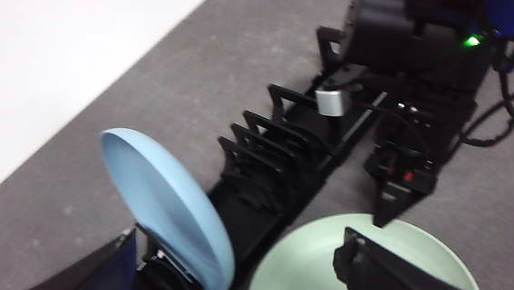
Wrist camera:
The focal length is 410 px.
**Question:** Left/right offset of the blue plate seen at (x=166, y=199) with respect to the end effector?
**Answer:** The side offset from the fingertips to the blue plate seen at (x=166, y=199) works out to 8.2 cm left.

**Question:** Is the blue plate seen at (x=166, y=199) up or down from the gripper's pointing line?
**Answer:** To aim directly at the blue plate seen at (x=166, y=199), the end effector must shift, in its own frame, down.

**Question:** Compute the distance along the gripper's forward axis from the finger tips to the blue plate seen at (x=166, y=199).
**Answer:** Ignoring sideways offset, the blue plate seen at (x=166, y=199) is ahead of the fingertips along the gripper's pointing direction by 30.2 cm.

